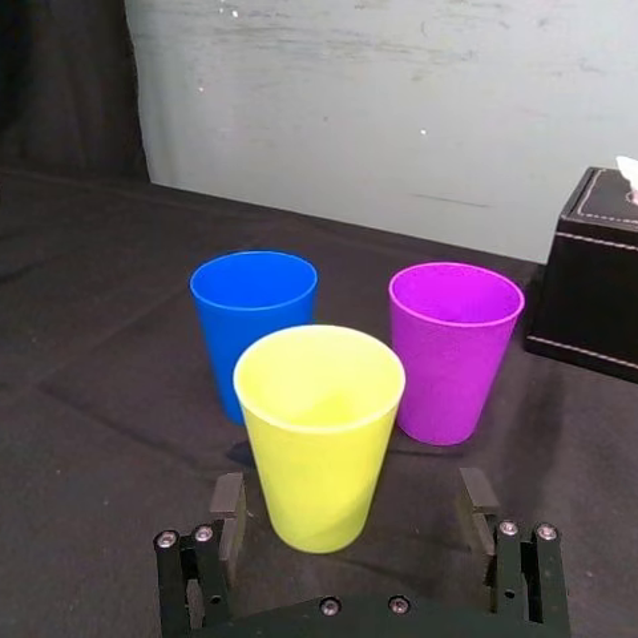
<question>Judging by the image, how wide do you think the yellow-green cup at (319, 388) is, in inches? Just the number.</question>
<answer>2.1</answer>
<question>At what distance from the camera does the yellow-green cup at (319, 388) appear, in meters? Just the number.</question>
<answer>0.233</answer>
